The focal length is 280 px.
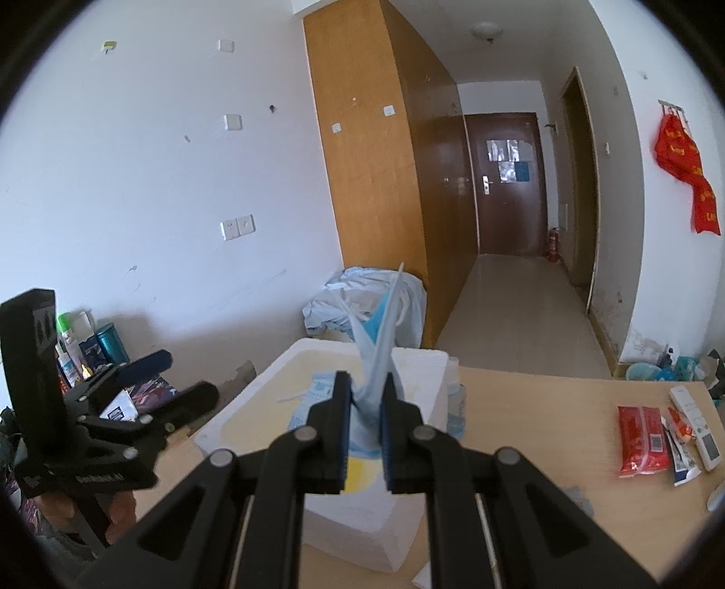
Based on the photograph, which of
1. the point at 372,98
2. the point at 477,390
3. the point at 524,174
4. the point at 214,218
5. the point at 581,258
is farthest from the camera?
the point at 524,174

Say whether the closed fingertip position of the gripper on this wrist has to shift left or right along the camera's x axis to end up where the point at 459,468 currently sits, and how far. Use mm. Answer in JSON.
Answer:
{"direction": "right", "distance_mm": 24}

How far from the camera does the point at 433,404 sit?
0.644 ft

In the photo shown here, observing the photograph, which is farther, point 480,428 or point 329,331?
point 329,331

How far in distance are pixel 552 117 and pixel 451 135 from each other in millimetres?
1571

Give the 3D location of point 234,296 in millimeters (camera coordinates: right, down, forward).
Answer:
(-580, -51, 1152)

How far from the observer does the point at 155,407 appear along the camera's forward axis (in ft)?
0.35

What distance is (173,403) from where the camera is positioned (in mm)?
114

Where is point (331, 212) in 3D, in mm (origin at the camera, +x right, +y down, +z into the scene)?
(-205, -616, 1702)

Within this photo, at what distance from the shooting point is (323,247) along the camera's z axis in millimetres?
1670

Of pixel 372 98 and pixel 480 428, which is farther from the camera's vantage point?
pixel 372 98

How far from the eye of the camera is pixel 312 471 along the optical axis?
2.55 inches

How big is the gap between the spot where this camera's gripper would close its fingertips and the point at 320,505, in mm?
83

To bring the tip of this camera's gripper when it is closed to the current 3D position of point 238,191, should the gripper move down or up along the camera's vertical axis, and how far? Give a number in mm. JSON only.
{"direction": "up", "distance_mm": 571}

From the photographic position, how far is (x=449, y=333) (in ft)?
6.43

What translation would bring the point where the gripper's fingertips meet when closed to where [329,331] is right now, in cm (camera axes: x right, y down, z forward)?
(-17.8, 8.7, 131.8)

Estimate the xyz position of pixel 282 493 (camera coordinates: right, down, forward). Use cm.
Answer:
(-1.9, 4.3, 5.2)

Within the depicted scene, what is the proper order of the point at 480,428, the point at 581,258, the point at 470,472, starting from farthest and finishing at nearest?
the point at 581,258
the point at 480,428
the point at 470,472

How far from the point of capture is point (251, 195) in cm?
116.5

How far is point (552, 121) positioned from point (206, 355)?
4028 millimetres

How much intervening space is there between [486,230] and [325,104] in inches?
113.40

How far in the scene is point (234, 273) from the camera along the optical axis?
1140 millimetres

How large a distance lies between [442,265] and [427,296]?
0.35m

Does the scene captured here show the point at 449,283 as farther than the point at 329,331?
Yes

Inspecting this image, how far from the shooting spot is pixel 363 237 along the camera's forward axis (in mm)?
1716

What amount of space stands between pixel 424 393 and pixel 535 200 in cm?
387.0

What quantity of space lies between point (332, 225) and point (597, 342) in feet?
6.67
